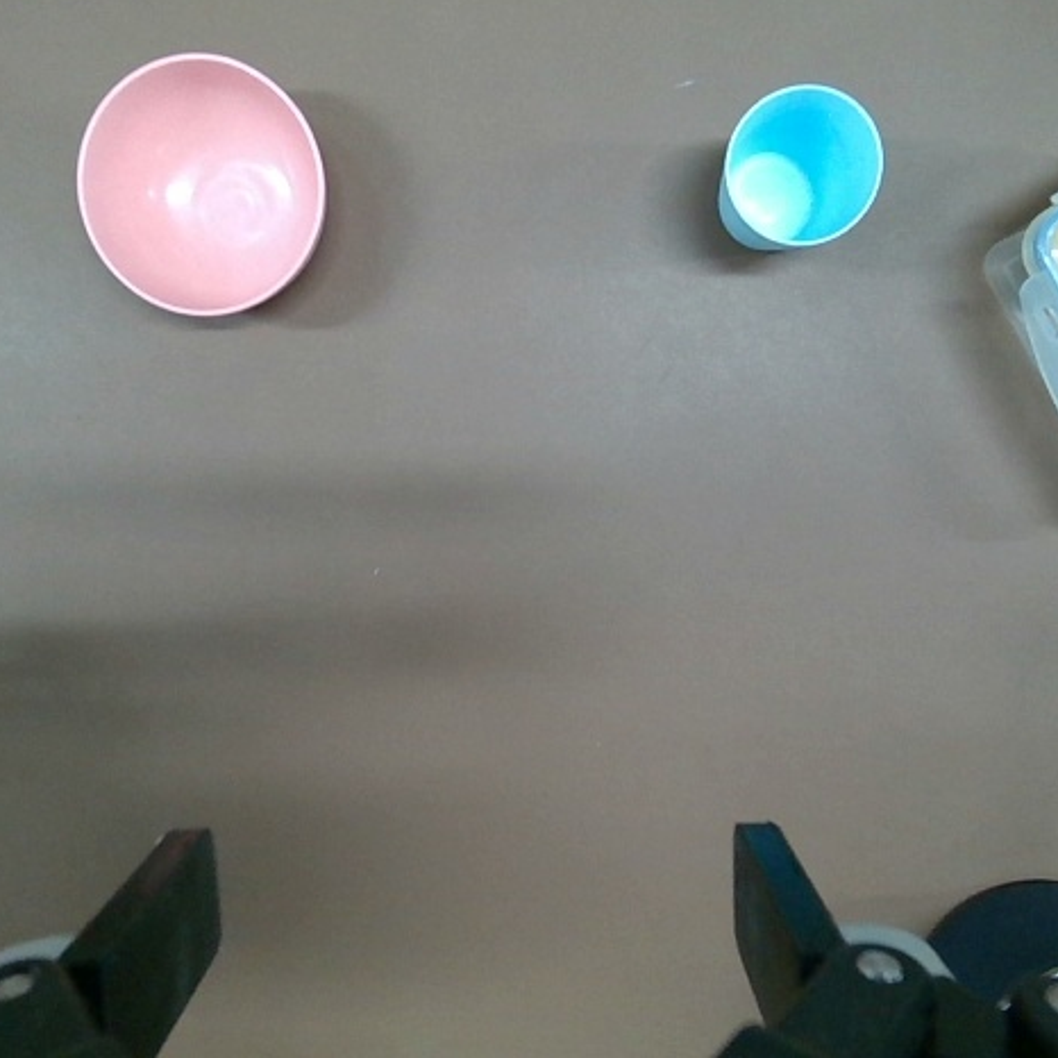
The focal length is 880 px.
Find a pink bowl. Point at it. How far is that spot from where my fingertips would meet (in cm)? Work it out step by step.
Where the fingertips would meet: pixel (478, 836), depth ≈ 16.4 cm
Pink bowl: pixel (203, 185), depth ≈ 50.0 cm
Forward = object depth - fingertip depth = 50.0 - 16.4 = 33.6 cm
Right of the fingertips ≈ -18.0 cm
Down from the fingertips ≈ -25.0 cm
Distance = sqrt(forward^2 + right^2 + down^2) = sqrt(33.6^2 + (-18.0)^2 + (-25.0)^2) = 45.6 cm
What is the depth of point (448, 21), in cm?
49.9
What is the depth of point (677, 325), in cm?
51.8
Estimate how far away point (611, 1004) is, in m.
0.585
